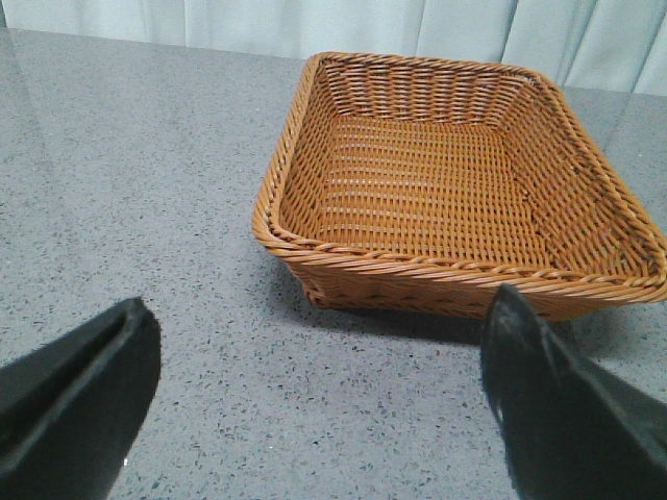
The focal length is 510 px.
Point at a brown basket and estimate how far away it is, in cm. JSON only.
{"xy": [459, 177], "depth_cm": 45.7}
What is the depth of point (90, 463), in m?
0.078
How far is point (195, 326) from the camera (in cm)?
30.8
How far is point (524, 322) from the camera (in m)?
0.090
